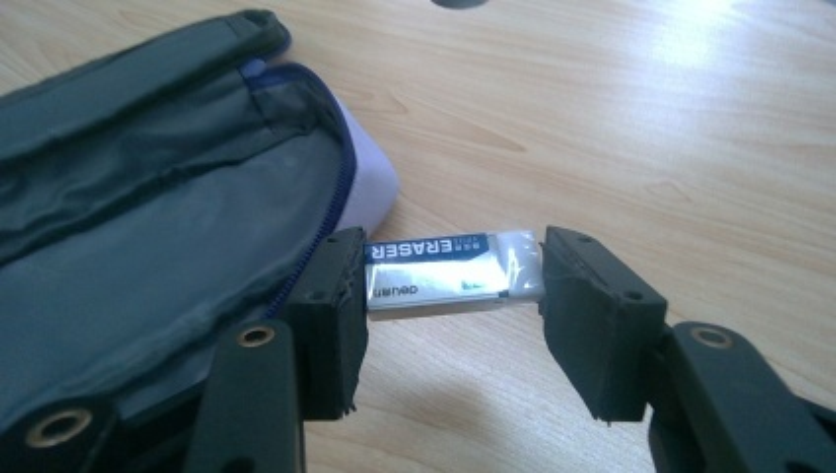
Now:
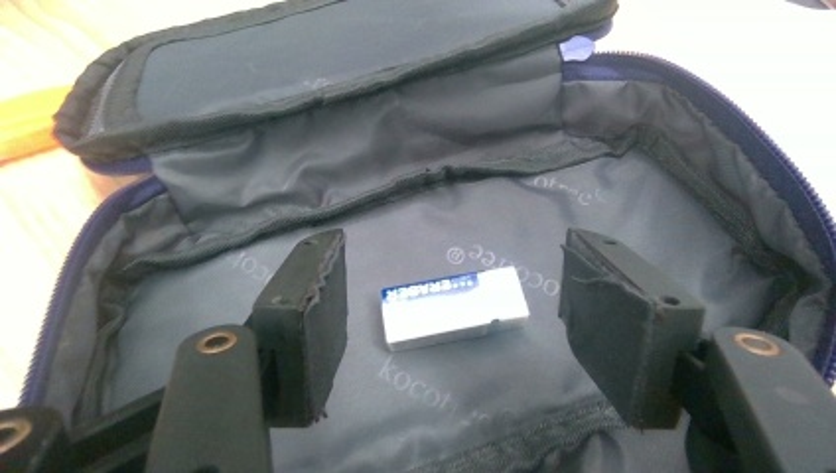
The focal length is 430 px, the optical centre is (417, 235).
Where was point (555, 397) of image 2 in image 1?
[237, 292]
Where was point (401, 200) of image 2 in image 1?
[147, 198]
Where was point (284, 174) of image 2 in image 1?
[51, 199]
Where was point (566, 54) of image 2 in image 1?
[246, 73]
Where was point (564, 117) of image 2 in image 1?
[265, 116]
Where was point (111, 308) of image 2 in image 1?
out of view
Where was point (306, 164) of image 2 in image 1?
[68, 189]
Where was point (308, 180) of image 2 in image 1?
[73, 199]
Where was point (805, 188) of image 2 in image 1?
[343, 122]
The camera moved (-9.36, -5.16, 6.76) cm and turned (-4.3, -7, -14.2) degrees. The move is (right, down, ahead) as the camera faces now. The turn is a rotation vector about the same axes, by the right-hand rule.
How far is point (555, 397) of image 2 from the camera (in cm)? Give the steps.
Match in image 1: (237, 292)
Lens distortion: small
With the camera's turn undone = (237, 292) rotated by (4.3, 7, 14.2) degrees = (292, 221)
Parallax in x = 292 - 555 = -263 px
Pixels from centre = 292 - 417 = -125 px
Depth = (focal length * move right - pixels from centre * move ahead) / parallax = (430 * (-9.36) - (-125) * 6.76) / (-263) = (-4024.8 - (-845)) / (-263) = -3179.8 / (-263) = 12.1 cm
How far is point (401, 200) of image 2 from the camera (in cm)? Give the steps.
Match in image 1: (147, 198)
Lens distortion: small
With the camera's turn undone = (147, 198) rotated by (4.3, 7, 14.2) degrees = (232, 113)
Parallax in x = 232 - 401 = -169 px
Pixels from centre = 232 - 417 = -185 px
Depth = (focal length * move right - pixels from centre * move ahead) / parallax = (430 * (-9.36) - (-185) * 6.76) / (-169) = (-4024.8 - (-1250.6)) / (-169) = -2774.2 / (-169) = 16.4 cm
